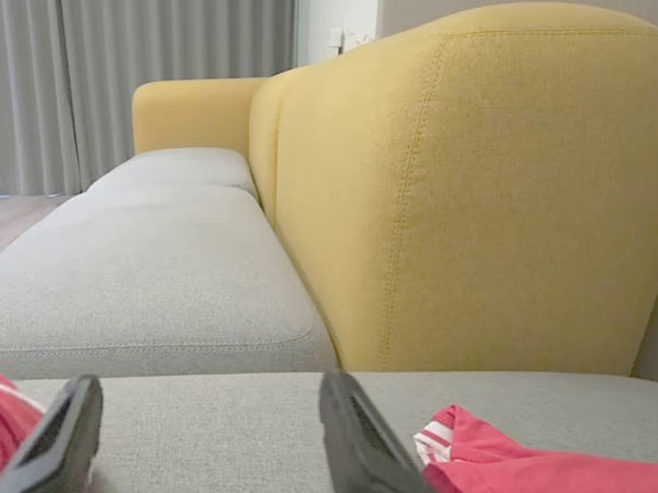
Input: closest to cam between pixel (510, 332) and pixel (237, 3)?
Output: pixel (510, 332)
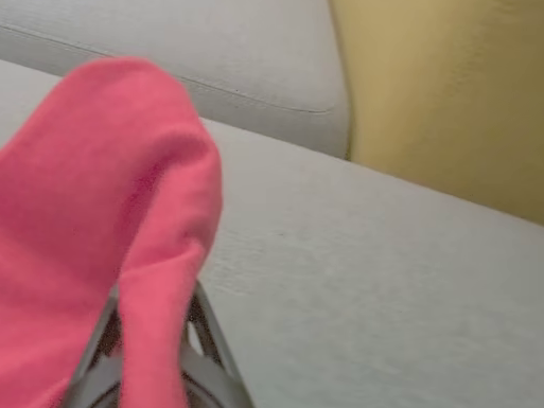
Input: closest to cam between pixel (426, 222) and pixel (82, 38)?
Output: pixel (426, 222)
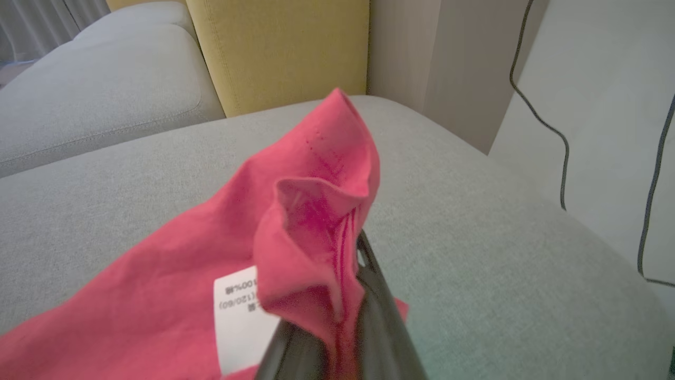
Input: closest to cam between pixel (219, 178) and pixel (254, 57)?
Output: pixel (219, 178)
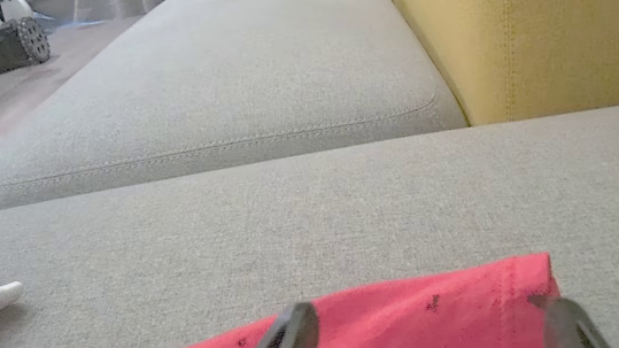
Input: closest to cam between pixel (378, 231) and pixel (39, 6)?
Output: pixel (378, 231)
